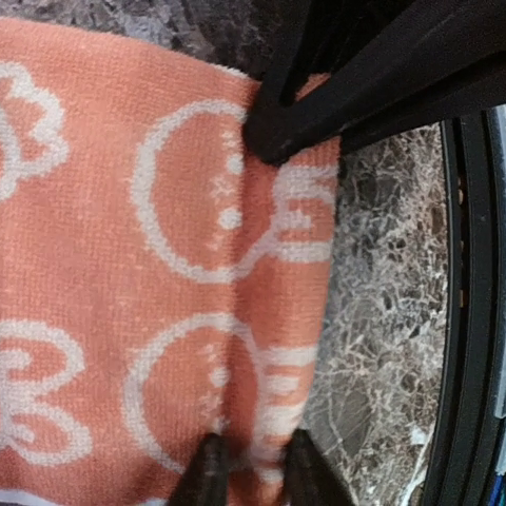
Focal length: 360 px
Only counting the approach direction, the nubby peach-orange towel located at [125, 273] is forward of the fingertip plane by 0.4 in.
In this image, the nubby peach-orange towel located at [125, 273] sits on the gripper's left.
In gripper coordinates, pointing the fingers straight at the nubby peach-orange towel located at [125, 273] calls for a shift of 1.2 in left and 1.9 in up.
